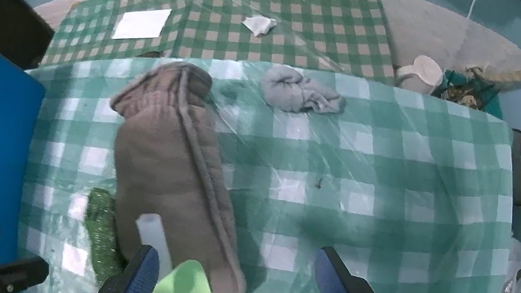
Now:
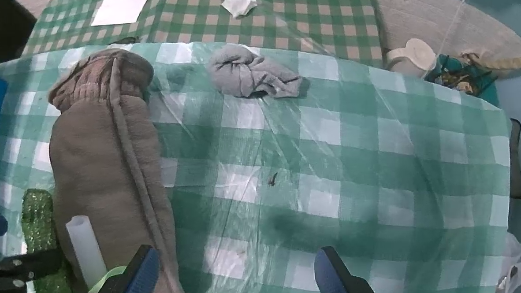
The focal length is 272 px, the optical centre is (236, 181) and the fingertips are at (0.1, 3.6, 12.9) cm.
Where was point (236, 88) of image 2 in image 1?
[288, 104]
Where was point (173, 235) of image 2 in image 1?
[234, 233]
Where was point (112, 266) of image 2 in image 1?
[180, 261]
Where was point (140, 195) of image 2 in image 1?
[207, 195]
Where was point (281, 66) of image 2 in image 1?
[324, 86]
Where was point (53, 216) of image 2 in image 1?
[115, 215]
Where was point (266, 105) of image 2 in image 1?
[311, 119]
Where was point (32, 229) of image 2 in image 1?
[97, 226]
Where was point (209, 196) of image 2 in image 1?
[264, 197]
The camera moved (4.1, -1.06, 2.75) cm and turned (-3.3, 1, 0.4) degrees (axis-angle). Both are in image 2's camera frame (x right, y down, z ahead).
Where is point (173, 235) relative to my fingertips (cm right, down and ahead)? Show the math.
Same point in image 1: (234, 233)
Lens distortion: small
Corrected for the turn = (234, 233) rotated by (3.3, -1, -0.4) degrees = (230, 217)
Shift in x = 230 − 173 = 57 px
Pixels from centre = 230 − 236 = -6 px
Depth = (focal length × move right − pixels from centre × move ahead) ÷ shift = (272 × 4.1 − (-6) × 2.75) ÷ 57 = (1115.2 − (-16.5)) ÷ 57 = 1131.7 ÷ 57 = 19.9 cm
Right of the camera = (x − centre x) × depth ÷ focal length = (173 − 236) × 19.9 ÷ 272 = -4.6 cm
Down from the camera = (y − centre y) × depth ÷ focal length = (235 − 181) × 19.9 ÷ 272 = 4.0 cm
From the fingertips = (right, down, depth) − fingertips = (-4.6, 4.0, 19.9) − (0.1, 3.6, 12.9) = (-4.7, 0.4, 7.0) cm
Between the fingers? no
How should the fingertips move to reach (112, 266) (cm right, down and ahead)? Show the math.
Same point in image 1: (180, 261)
Lens distortion: too large to triangulate
Depth by eye ≈ 17.0 cm
Right of the camera ≈ -8.7 cm
Down from the camera ≈ 5.9 cm
From the fingertips = (right, down, depth) − fingertips = (-8.7, 5.9, 17.0) − (0.1, 3.6, 12.9) = (-8.8, 2.3, 4.1) cm
Between the fingers? no
